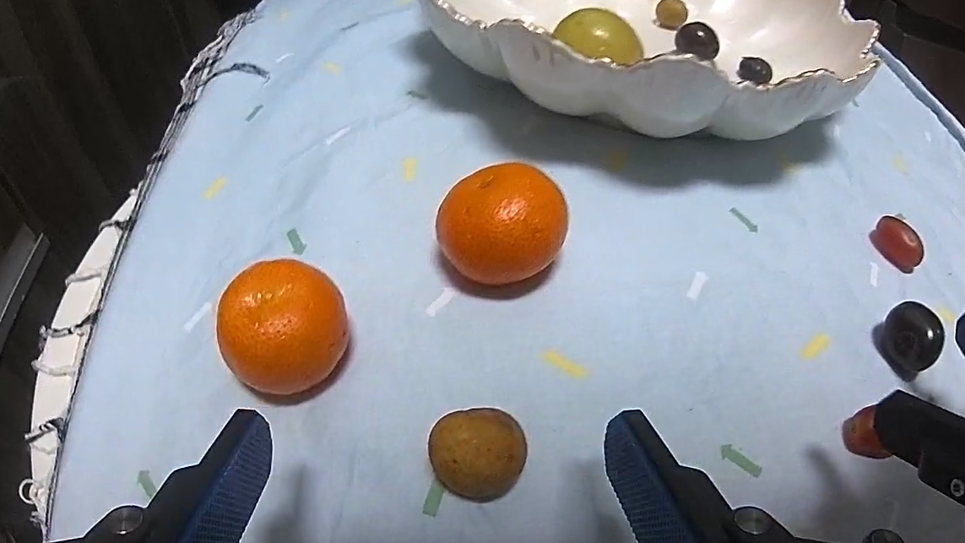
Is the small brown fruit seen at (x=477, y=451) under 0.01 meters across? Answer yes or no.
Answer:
no
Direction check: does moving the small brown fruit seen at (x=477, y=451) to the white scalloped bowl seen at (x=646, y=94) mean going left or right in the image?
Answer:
right
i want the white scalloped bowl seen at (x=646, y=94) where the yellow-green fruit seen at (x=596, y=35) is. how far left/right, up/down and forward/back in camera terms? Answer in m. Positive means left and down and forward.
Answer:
[+0.006, -0.042, +0.035]
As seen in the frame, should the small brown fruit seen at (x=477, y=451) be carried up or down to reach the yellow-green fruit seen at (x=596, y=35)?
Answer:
up
